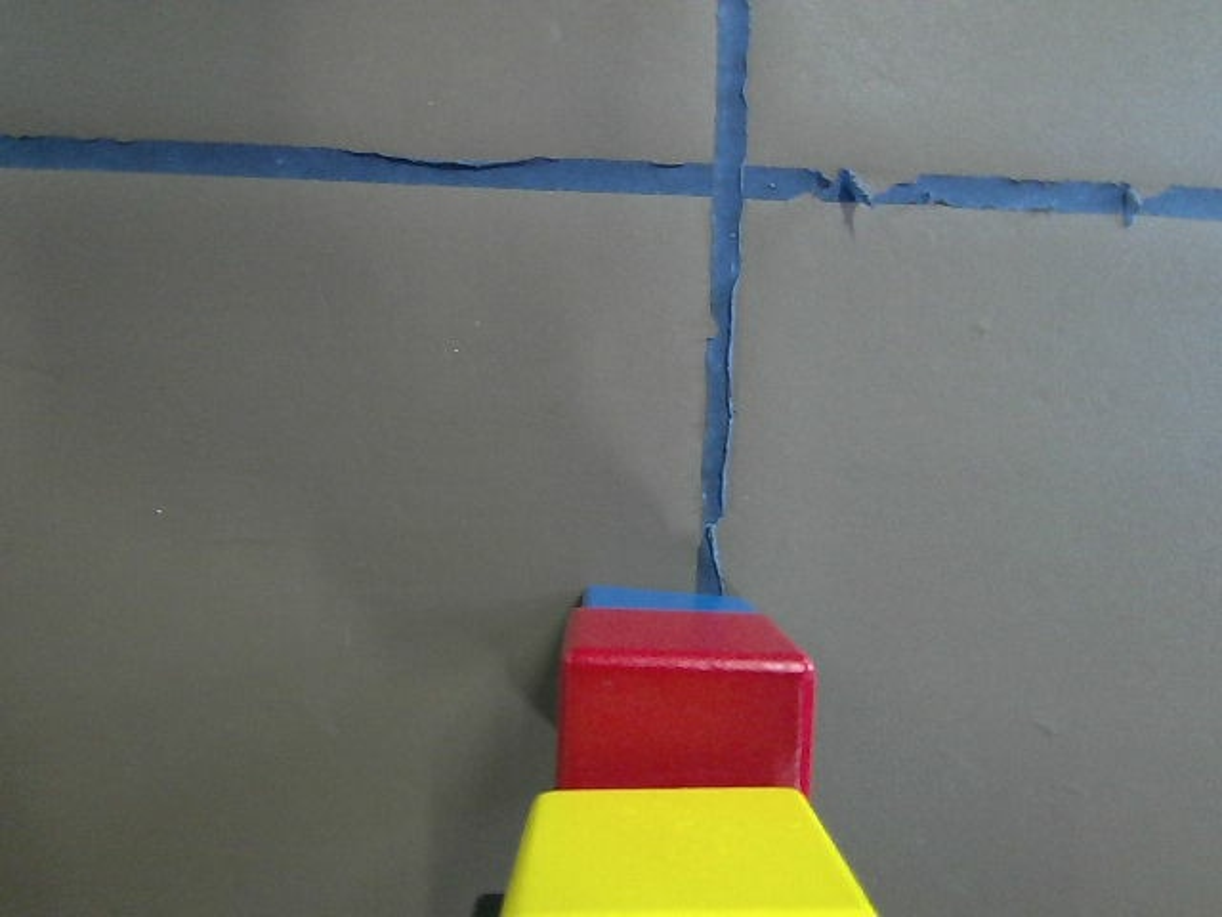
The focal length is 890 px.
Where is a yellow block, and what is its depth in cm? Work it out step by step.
Location: (604, 851)
Opposite edges: (520, 852), (839, 852)
Size in the image = 839 - 520 = 319 px
Actual size ≈ 5.4 cm
Distance from the camera = focal length · actual size / size in the image = 890 · 5.4 / 319 = 15.1 cm
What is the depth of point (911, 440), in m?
0.278
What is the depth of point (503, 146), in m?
0.271
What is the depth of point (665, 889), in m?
0.138
